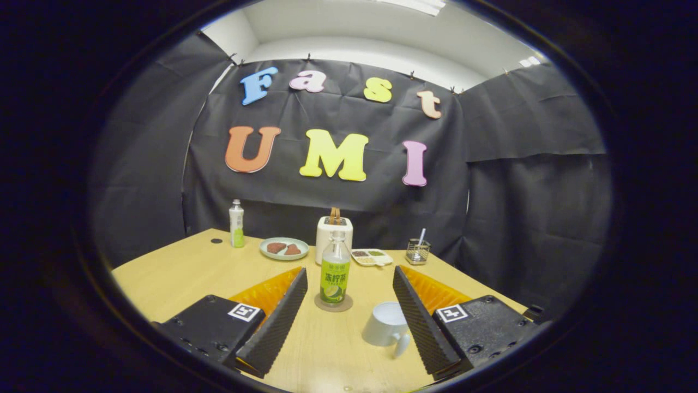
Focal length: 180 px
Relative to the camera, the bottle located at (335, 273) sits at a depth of 322 millimeters.
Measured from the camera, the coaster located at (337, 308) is 322 millimeters away.
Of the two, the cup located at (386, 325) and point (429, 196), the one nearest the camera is the cup located at (386, 325).
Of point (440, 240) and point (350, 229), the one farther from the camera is point (440, 240).
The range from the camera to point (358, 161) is 877 millimeters.
